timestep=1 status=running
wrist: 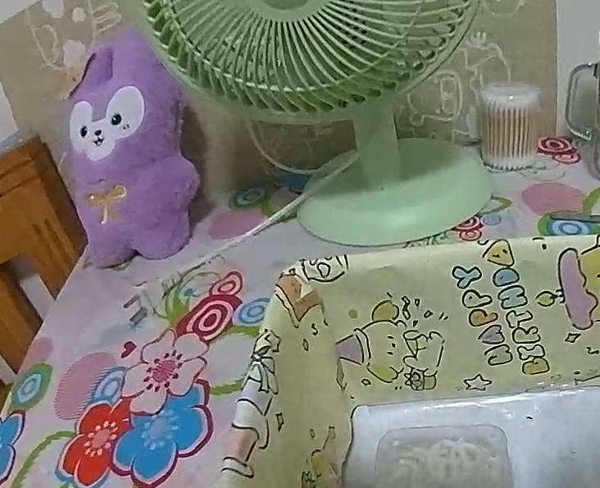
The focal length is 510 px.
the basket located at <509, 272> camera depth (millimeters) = 191
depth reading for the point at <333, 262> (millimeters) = 205
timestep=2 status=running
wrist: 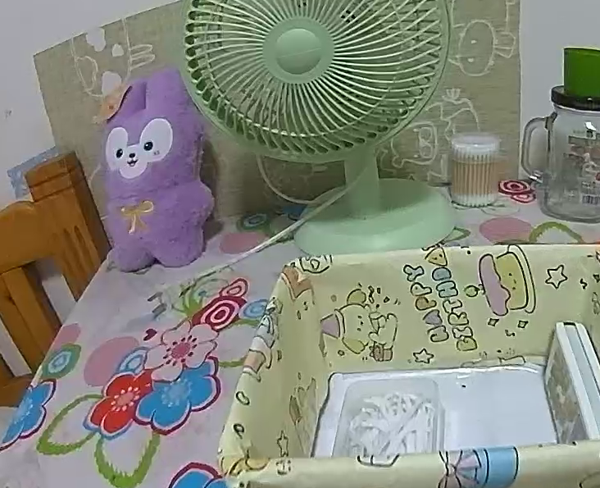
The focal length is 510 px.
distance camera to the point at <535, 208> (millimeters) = 521
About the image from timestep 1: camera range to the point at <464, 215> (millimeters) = 389
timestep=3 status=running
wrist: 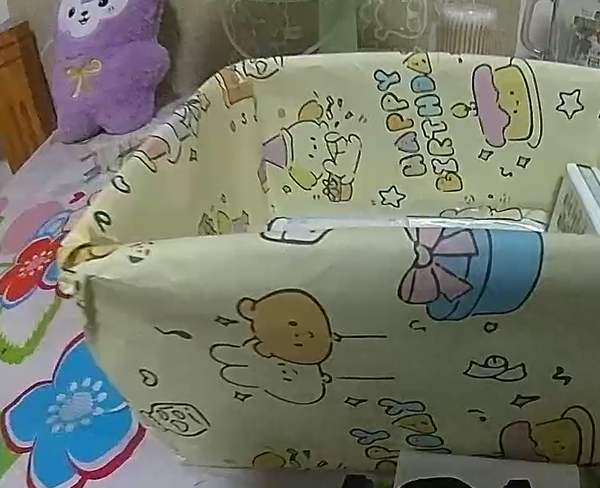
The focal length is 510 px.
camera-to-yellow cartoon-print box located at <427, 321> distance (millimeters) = 103
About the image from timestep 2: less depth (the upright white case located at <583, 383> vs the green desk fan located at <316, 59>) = upright white case
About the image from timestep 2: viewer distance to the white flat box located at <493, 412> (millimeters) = 275
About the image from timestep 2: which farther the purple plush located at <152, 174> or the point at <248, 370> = purple plush located at <152, 174>
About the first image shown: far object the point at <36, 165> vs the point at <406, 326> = point at <36, 165>
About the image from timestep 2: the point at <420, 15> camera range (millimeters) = 343
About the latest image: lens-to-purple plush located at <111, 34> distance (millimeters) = 440
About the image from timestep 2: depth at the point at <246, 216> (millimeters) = 638
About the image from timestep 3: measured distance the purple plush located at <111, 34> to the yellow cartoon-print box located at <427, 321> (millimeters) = 460
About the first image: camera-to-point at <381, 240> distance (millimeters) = 389
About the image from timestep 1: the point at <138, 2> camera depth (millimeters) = 300
